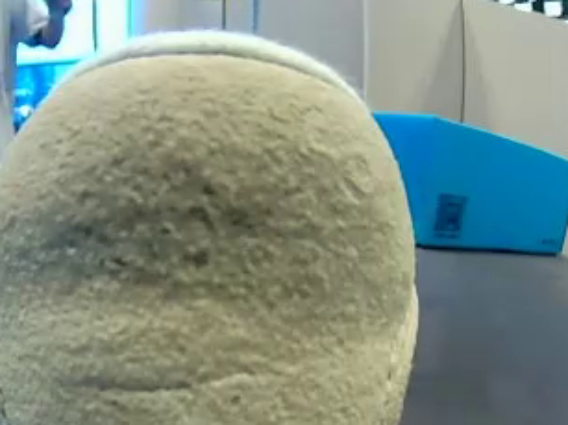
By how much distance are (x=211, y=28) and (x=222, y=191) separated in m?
1.972

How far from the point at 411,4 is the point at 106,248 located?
7.439 feet

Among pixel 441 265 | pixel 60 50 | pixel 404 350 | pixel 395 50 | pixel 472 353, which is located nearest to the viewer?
pixel 404 350

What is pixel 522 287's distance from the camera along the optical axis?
1.099ft

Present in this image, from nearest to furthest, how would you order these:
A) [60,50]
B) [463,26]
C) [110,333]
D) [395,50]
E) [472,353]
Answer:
[110,333] < [472,353] < [60,50] < [395,50] < [463,26]

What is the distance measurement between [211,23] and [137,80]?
77.39 inches

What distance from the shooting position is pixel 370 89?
184.0 cm

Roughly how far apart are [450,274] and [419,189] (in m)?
0.110

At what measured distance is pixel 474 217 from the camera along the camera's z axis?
424 millimetres

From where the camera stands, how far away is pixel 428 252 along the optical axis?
1.307 feet

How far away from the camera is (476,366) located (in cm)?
19.6

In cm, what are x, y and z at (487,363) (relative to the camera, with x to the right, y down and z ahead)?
(12.8, 8.0, 20.0)

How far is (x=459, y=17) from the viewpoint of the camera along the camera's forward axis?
2.024 m

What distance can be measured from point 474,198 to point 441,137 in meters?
0.085

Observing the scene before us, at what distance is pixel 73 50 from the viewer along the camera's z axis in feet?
5.216

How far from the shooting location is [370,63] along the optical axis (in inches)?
71.24

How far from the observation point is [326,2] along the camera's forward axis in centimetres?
172.5

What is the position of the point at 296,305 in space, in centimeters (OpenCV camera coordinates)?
(0.2, 1.3, 5.4)

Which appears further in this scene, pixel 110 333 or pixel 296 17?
pixel 296 17

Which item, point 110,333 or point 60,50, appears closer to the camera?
point 110,333

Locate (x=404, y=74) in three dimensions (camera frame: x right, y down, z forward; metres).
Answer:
(0.655, -0.736, 1.911)

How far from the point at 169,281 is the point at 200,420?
0.019m

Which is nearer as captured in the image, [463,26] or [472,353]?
[472,353]
